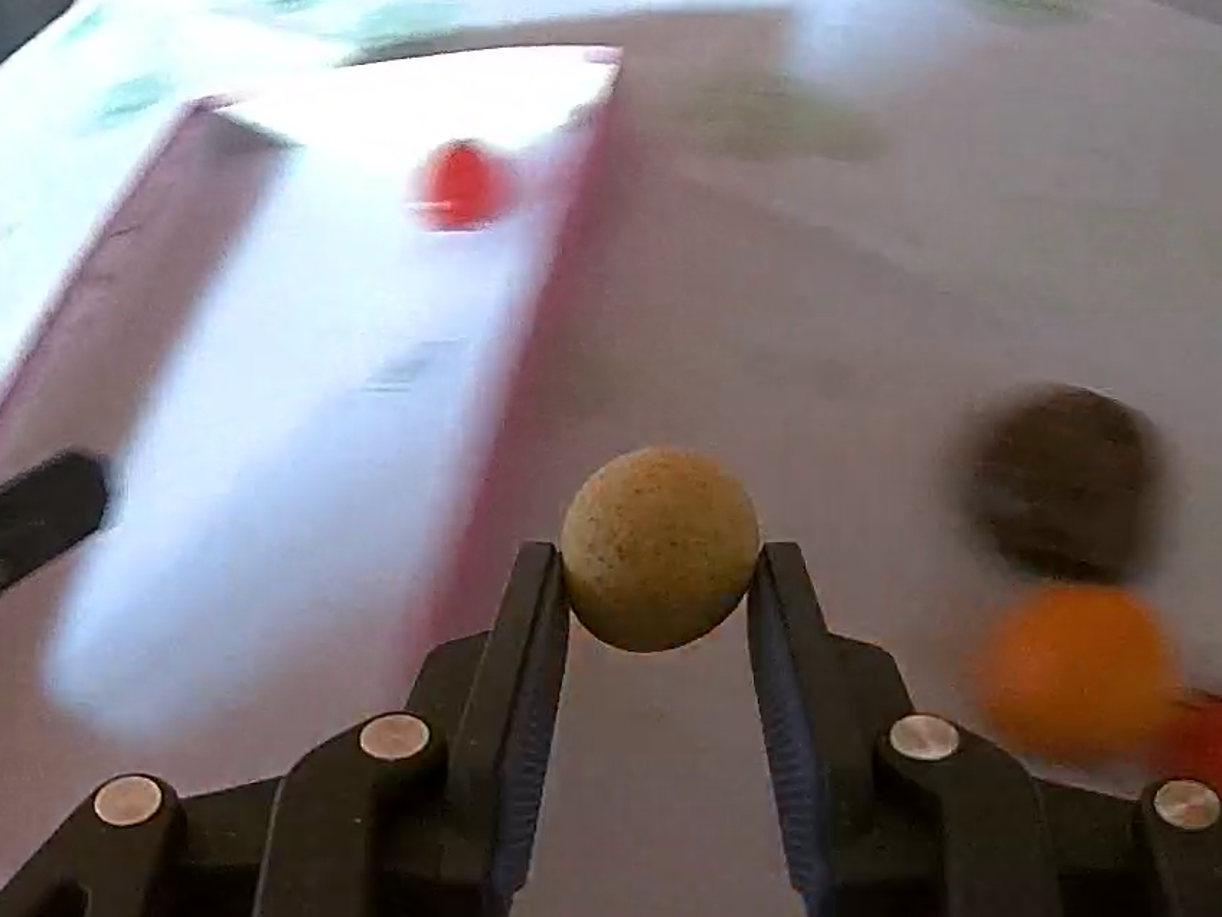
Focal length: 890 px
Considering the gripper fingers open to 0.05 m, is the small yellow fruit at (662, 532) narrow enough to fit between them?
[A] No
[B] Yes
[B] Yes
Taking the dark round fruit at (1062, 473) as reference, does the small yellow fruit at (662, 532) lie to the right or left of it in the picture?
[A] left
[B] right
[A] left
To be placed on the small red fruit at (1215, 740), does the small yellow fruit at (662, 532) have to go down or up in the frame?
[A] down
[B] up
[A] down
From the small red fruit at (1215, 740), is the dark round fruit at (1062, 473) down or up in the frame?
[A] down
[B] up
[B] up
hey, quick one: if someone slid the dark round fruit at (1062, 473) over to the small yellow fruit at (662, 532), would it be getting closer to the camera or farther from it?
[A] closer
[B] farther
[A] closer
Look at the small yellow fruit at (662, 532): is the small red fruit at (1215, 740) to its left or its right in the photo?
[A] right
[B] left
[A] right
